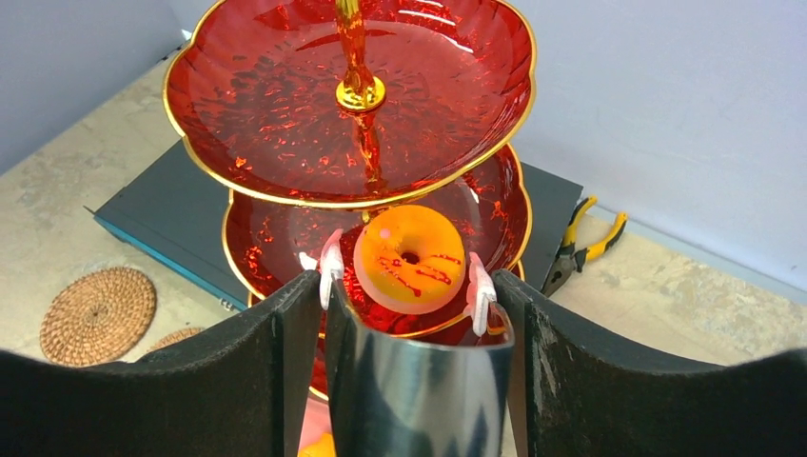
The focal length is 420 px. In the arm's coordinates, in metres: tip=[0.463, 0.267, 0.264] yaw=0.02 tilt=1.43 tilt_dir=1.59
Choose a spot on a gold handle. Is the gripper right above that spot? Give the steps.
Gold handle: at (360, 89)
Where the gripper would land: (412, 398)
Offset right in the picture ~ -0.022 m
Offset up in the picture ~ 0.091 m
Picture right, in the arm's axes = (cos(yaw), sin(yaw)) = (cos(0.02), sin(0.02)) = (1.000, 0.020)
Picture up, in the arm's axes = (-sin(yaw), cos(yaw)) = (-0.020, 1.000)
Move = offset right * picture right + offset up * picture up = -0.022 * (1.000, 0.020) + 0.091 * (-0.020, 1.000) = (-0.024, 0.091) m
Target = tip + move = (0.463, 0.267) + (-0.024, 0.091) = (0.439, 0.358) m
Length of the move = sqrt((-0.024)**2 + 0.091**2) = 0.094 m
Lined up (within 0.02 m)? 0.094 >= 0.02, so no
